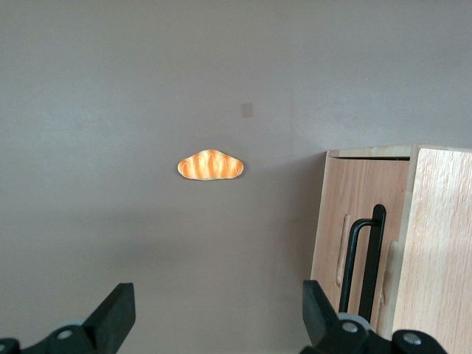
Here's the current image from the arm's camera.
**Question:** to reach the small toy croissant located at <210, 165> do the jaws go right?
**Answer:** No.

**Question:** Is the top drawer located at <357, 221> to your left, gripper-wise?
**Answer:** No.

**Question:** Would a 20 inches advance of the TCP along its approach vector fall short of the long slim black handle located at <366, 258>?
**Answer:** No.

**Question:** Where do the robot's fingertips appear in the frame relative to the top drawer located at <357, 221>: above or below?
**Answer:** Below.

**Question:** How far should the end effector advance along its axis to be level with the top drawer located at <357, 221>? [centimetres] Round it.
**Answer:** 20

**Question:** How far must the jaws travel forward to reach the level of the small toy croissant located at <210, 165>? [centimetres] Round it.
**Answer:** 43

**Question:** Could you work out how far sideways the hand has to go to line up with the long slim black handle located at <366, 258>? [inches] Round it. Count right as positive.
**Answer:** 8

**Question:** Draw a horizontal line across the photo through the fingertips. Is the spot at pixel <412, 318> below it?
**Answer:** Yes.

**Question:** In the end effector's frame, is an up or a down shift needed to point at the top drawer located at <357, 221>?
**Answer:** down

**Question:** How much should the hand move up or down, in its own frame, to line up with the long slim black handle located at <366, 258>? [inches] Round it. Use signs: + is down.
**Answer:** 4

